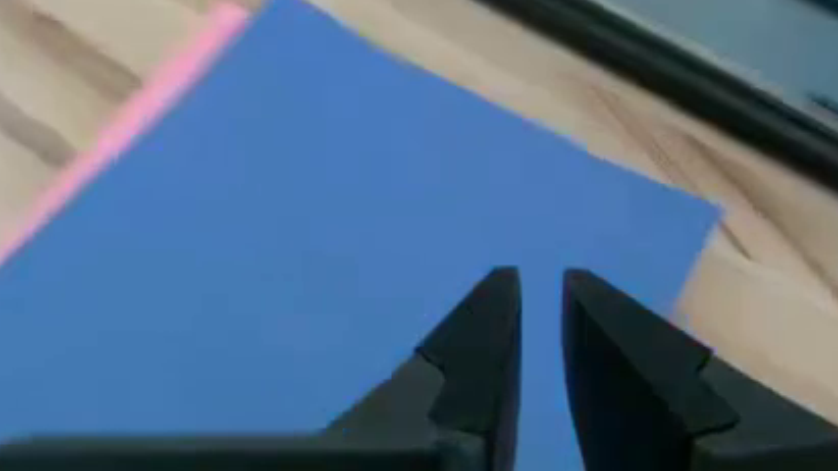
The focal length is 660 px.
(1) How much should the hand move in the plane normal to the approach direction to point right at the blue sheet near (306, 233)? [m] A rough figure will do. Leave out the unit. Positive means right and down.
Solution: (-0.09, 0.06)
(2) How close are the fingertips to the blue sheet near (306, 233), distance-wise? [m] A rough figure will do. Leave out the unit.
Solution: 0.19
